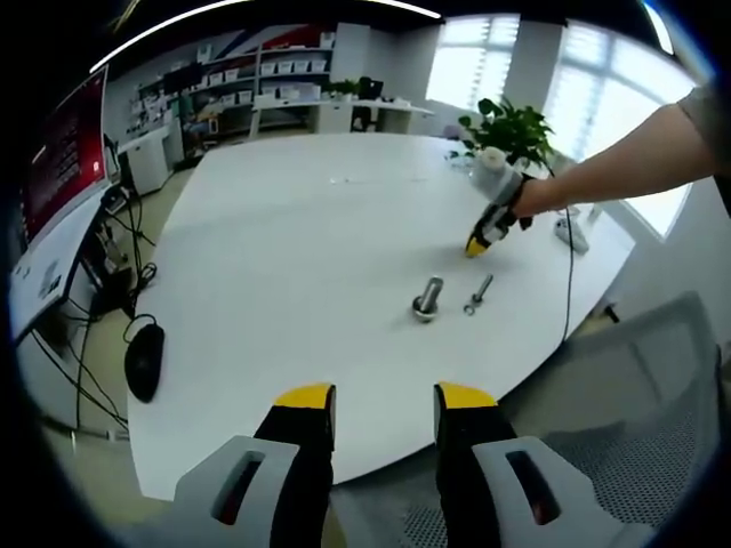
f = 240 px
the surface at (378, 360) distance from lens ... 11 inches
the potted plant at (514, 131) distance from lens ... 28 inches
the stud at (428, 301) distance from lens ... 12 inches
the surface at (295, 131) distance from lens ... 149 inches
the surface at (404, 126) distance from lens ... 113 inches
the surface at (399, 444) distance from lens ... 8 inches
